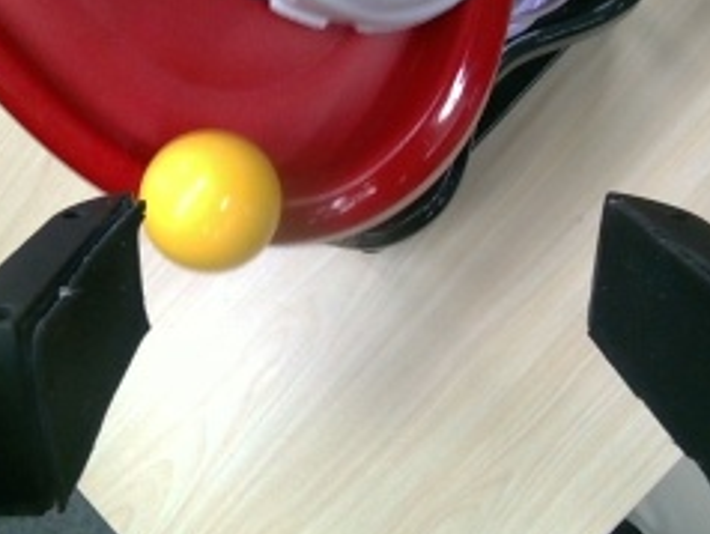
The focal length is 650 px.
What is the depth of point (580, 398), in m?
0.441
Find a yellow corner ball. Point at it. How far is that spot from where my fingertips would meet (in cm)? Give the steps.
Where the fingertips would meet: at (360, 234), depth ≈ 11.4 cm
Yellow corner ball: at (210, 198), depth ≈ 13.6 cm
Ahead = object depth - fingertip depth = 13.6 - 11.4 = 2.2 cm
Right of the fingertips ≈ -2.9 cm
Down from the fingertips ≈ -0.6 cm
Straight-line distance = sqrt(ahead^2 + right^2 + down^2) = sqrt(2.2^2 + (-2.9)^2 + (-0.6)^2) = 3.7 cm
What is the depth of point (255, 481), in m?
0.479
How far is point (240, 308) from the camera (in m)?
0.490
